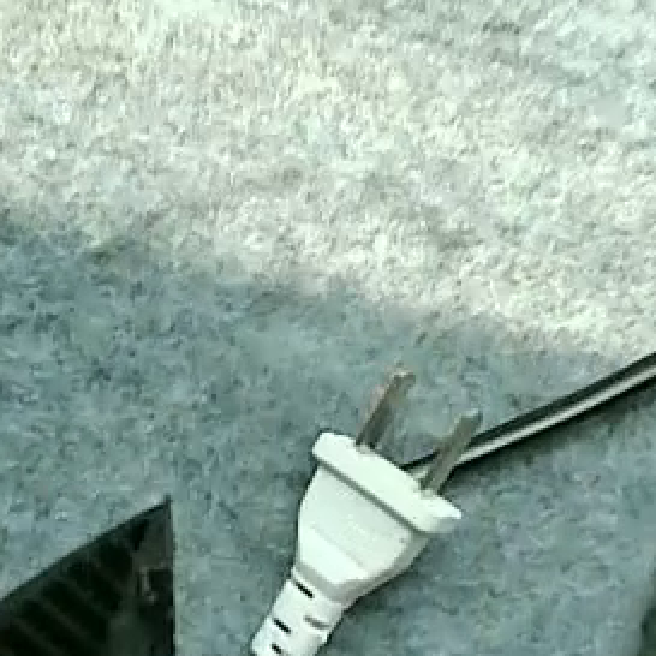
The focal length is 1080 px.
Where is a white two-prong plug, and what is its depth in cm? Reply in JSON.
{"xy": [371, 515], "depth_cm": 16.7}
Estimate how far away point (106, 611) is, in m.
0.109
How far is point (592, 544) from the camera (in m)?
0.185
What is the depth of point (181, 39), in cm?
17.7
